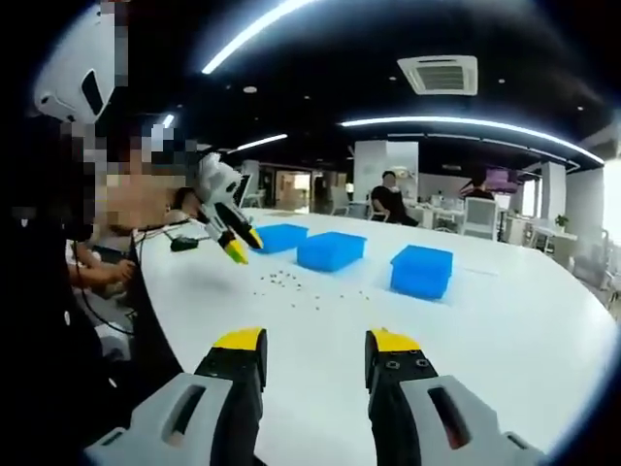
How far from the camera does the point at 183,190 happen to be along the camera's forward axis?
0.316 meters

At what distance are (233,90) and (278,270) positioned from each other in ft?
11.342

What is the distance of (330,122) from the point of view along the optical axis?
3.989 metres

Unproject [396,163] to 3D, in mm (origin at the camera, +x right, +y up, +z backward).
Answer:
(1700, 1490, -3899)

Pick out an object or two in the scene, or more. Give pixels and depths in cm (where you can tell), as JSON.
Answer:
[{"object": "person", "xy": [95, 275]}, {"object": "resistors", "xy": [294, 278], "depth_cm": 40.8}]

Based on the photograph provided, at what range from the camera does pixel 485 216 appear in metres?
1.766

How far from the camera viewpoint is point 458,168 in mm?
3860

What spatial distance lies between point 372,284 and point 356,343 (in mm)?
176

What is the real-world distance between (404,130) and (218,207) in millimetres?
5008

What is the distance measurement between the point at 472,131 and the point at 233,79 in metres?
4.750

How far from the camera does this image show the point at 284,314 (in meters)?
0.282

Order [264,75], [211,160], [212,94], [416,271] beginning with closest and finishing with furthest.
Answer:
[211,160] → [416,271] → [264,75] → [212,94]

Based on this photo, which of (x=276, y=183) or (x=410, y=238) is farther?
(x=276, y=183)

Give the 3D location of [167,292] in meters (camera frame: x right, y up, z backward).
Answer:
(-0.275, -0.108, -0.296)

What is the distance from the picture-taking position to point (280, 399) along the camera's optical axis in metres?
0.139

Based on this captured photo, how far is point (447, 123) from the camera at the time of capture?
10.331 feet

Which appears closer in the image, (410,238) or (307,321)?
(307,321)

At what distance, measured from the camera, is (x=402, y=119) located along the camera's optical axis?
3.197 m
